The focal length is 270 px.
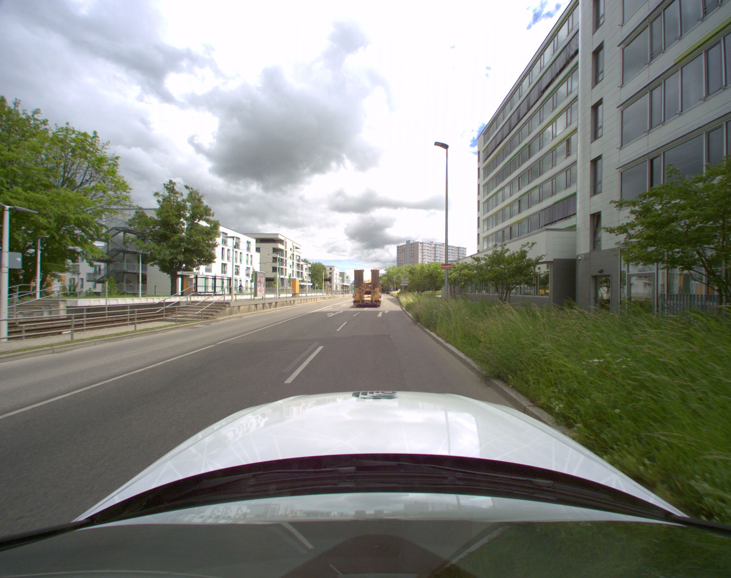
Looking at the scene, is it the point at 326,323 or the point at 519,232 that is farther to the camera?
the point at 519,232

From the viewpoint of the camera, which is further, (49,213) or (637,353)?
(49,213)

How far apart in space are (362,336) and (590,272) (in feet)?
51.9

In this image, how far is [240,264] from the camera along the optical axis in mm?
59979

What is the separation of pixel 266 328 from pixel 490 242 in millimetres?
47109

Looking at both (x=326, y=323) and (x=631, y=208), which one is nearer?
(x=631, y=208)

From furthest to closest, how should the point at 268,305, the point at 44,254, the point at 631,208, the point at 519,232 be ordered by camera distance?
the point at 519,232 > the point at 44,254 > the point at 268,305 > the point at 631,208

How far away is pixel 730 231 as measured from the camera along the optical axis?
5.28m

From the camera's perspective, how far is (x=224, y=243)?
178 ft

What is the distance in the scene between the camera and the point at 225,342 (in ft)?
27.4

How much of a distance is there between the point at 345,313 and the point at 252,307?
21.4 feet

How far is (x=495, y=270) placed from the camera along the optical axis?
13.1 meters

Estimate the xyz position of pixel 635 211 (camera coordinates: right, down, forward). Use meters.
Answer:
(6.57, -1.87, 6.79)

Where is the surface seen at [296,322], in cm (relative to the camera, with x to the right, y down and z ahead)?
(-370, 171, 1365)

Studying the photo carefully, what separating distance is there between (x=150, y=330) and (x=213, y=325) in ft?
8.63

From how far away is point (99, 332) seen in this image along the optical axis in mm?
10391

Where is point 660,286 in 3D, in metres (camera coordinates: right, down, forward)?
(13.57, -0.04, 12.81)

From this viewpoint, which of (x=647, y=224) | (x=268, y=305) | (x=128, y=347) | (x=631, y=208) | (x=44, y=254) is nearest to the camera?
(x=647, y=224)

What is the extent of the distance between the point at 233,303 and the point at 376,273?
12.0 m

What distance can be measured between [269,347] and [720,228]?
9.80 m

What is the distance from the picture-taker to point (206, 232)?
31.6 meters

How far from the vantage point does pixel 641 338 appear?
322cm

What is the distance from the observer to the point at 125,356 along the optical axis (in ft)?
21.8
